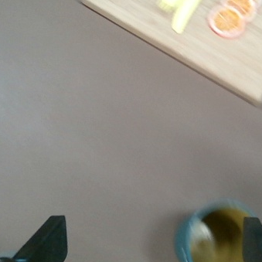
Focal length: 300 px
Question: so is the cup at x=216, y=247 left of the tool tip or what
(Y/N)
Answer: N

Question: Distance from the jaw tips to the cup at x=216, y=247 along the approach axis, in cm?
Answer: Roughly 19 centimetres.

